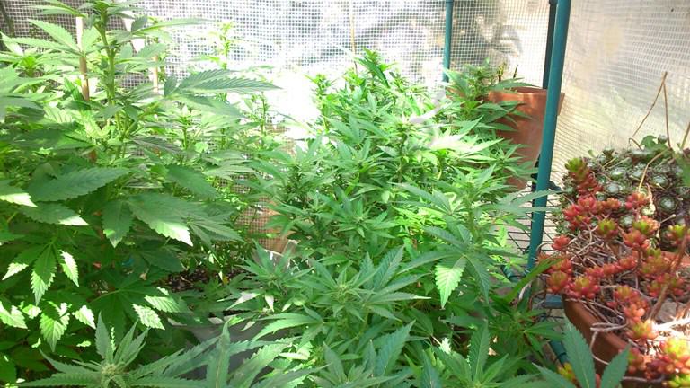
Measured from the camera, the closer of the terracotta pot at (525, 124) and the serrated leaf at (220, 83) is the serrated leaf.
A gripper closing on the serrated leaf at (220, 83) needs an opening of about 3 centimetres.
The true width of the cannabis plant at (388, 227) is 45 centimetres.
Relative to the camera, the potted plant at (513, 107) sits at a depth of 162 centimetres.
